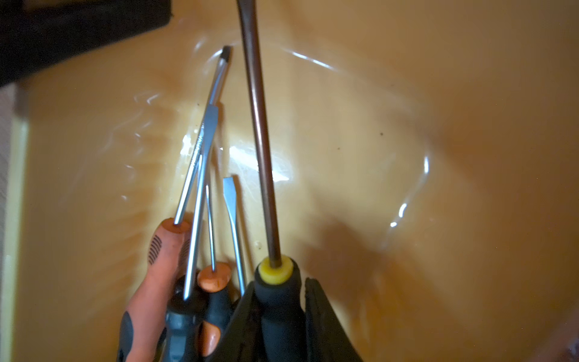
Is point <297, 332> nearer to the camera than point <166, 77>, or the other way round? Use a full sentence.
Comparing point <166, 77> and point <297, 332>, the smaller distance from the camera belongs to point <297, 332>.
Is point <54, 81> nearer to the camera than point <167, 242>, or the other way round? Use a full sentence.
Comparing point <167, 242> and point <54, 81>, the smaller distance from the camera belongs to point <54, 81>.
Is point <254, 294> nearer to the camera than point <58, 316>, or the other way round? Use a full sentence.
Comparing point <58, 316> and point <254, 294>, the smaller distance from the camera belongs to point <254, 294>.
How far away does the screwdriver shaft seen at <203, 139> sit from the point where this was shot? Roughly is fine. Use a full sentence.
The camera sees the screwdriver shaft seen at <203, 139> at a depth of 11 cm.
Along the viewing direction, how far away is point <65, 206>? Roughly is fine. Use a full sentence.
The range from the camera to point <65, 206> is 8 cm.
